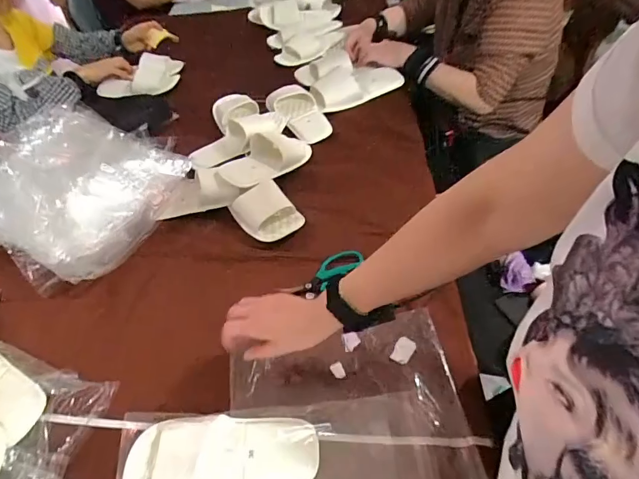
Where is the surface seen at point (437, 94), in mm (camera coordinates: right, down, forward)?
(289, -359, 1017)

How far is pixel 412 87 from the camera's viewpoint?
1.011 metres

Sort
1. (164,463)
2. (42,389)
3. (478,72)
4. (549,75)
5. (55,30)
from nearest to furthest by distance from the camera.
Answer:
(164,463)
(42,389)
(478,72)
(549,75)
(55,30)

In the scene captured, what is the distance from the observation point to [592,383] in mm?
251

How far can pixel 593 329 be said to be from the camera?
9.75 inches

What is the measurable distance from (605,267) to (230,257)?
530 millimetres

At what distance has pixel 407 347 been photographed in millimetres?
567

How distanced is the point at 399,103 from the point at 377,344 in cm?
66.4

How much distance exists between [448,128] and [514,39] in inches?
9.61

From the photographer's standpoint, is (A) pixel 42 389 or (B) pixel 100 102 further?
(B) pixel 100 102

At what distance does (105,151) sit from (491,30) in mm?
905

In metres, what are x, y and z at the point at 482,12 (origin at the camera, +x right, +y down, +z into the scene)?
(0.366, -0.516, 0.941)

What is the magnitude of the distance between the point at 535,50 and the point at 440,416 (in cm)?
87.1

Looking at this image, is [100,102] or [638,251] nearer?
[638,251]

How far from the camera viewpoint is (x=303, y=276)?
0.662 meters

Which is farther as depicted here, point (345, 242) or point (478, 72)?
point (478, 72)

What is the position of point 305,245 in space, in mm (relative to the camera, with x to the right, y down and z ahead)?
(-27, 11, 686)

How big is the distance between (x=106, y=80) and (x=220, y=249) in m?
0.784

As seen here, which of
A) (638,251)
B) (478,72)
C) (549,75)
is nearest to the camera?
(638,251)

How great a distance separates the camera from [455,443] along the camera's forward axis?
488mm

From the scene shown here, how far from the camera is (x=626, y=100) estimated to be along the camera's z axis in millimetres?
247

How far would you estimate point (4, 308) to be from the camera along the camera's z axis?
0.632m

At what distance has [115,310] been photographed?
0.617 m
